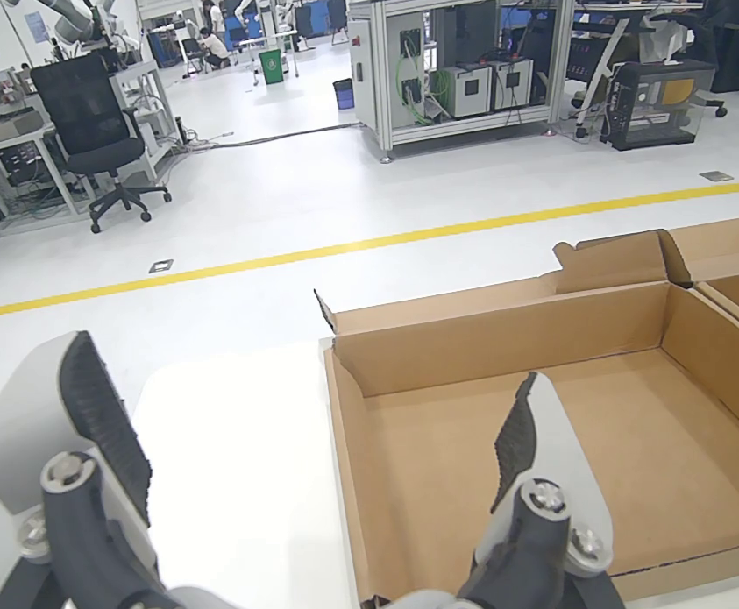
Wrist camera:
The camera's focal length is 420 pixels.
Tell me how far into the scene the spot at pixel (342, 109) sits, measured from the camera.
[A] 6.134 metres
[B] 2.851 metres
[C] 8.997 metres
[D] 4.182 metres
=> [D]
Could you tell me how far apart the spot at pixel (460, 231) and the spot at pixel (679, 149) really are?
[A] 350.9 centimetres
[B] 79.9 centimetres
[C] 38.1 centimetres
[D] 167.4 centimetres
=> [D]
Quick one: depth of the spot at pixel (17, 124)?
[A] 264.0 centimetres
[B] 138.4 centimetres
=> [A]
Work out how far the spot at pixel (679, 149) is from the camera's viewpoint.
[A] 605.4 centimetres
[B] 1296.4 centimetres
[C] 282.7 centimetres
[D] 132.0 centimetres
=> [C]
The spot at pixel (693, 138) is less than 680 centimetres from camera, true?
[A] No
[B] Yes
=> [B]
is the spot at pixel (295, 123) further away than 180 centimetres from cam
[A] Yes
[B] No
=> [A]
